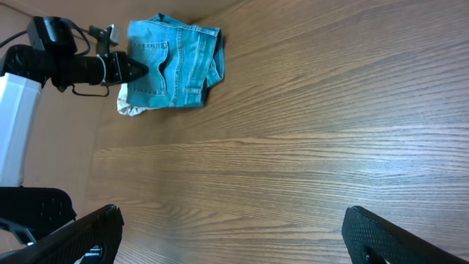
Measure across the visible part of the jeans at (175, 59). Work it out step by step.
Real size ≈ 22.4 cm
Opposite edges: (175, 107), (176, 20)
Apparent size = √((176 − 175)² + (107 − 20)²) = 87 px
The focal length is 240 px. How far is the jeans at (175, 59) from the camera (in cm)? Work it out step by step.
Depth = focal length × real size ÷ apparent size = 240 × 22.4 ÷ 87 = 61.8 cm
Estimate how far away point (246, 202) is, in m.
0.485
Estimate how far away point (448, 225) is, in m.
0.304
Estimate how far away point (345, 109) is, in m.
0.411
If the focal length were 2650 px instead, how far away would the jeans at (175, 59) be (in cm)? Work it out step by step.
Depth = focal length × real size ÷ apparent size = 2650 × 22.4 ÷ 87 = 682.3 cm
